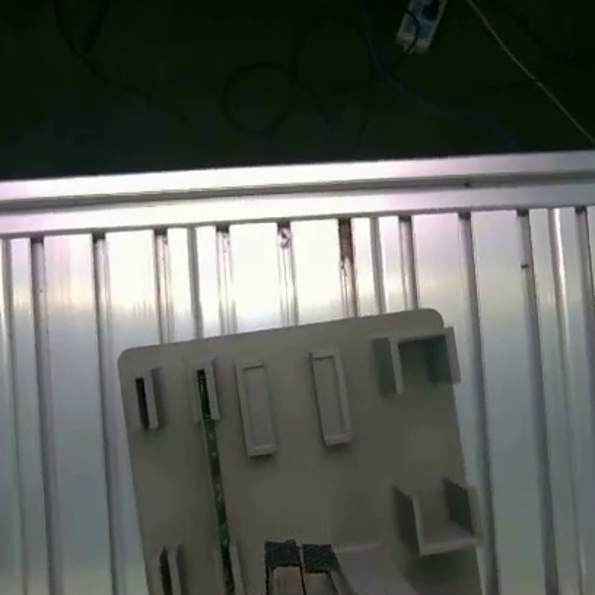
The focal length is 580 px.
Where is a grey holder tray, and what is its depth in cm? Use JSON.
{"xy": [334, 413], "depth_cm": 35.4}
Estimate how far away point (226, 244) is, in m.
0.378
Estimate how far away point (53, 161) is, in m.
1.169
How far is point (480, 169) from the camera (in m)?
0.378
